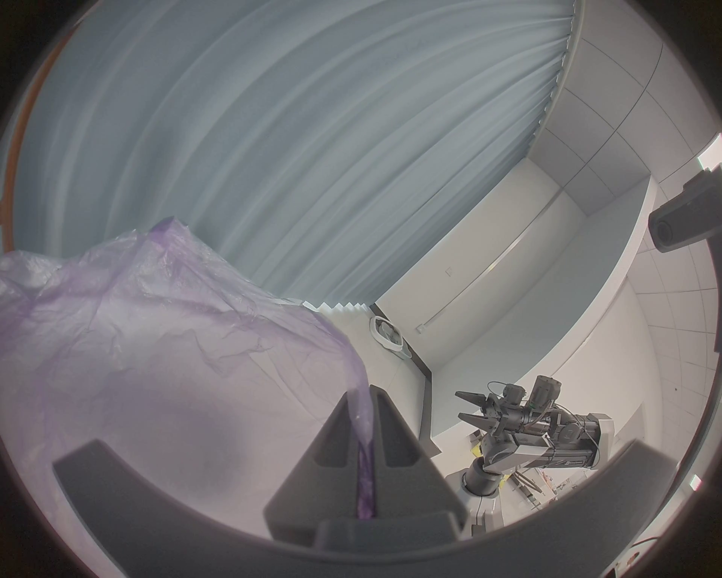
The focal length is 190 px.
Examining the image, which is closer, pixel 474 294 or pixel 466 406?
pixel 466 406

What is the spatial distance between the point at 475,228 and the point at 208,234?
226.7cm

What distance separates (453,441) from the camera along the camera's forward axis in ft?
2.929

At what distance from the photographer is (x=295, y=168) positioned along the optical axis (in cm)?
50.9

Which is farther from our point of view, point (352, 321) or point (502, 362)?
point (352, 321)

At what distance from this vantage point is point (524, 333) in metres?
1.168

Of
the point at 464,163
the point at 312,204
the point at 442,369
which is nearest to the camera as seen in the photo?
the point at 312,204

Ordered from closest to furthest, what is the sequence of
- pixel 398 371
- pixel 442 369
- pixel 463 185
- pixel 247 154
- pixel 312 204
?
pixel 247 154 → pixel 312 204 → pixel 463 185 → pixel 398 371 → pixel 442 369

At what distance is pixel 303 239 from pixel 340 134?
40.2 centimetres

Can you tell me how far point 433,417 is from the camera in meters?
1.146

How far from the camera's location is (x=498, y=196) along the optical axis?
1762 millimetres

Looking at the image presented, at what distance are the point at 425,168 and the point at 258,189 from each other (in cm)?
76.2

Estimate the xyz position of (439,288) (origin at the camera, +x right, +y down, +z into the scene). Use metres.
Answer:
(0.860, -0.015, 2.017)

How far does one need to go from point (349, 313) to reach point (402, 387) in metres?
0.755

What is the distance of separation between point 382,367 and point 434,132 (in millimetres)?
1482

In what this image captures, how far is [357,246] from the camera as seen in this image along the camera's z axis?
101.9cm

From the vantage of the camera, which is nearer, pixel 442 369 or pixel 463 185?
pixel 463 185

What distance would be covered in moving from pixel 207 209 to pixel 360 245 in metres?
0.742

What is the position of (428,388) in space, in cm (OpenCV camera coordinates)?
(65.3, 93.2, 167.5)

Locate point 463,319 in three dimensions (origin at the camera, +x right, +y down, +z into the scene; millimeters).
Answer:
(1100, 315, 1923)

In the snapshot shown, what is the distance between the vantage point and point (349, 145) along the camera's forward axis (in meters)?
0.516

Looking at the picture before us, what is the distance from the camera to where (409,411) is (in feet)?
3.924

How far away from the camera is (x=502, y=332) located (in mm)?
1489
